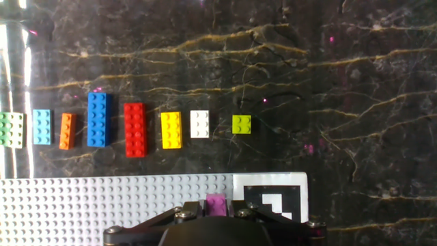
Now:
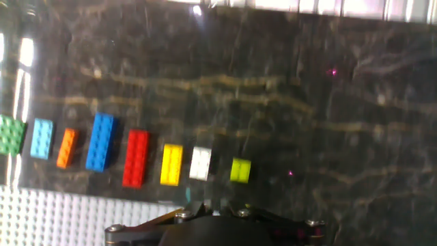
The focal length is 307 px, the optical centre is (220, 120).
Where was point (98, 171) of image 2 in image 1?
[101, 148]
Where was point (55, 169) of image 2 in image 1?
[60, 153]
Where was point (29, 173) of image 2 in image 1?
[36, 162]
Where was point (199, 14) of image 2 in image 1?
out of view
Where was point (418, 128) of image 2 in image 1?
[420, 48]
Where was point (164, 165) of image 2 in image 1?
[164, 131]
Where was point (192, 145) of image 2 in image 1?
[188, 108]
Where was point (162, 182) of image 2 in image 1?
[165, 148]
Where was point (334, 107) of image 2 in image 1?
[327, 42]
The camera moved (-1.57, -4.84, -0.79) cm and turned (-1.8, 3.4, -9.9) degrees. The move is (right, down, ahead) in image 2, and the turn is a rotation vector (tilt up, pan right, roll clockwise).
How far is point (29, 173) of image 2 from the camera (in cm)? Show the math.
Match in image 1: (36, 162)
Lens distortion: small
Corrected for the turn = (36, 162) rotated by (1.8, -3.4, 9.9) degrees = (7, 119)
Shift in y = 119 - 173 = -54 px
Pixels from centre = 119 - 120 = -1 px
Depth = (focal length * move down - pixels from centre * move ahead) / shift = (307 * (-4.84) - (-1) * (-0.79)) / (-54) = (-1485.88 - 0.79) / (-54) = -1486.67 / (-54) = 27.5 cm
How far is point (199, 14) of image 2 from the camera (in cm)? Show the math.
Match in image 1: out of view, so can't triangulate
Estimated depth ≈ 27.5 cm
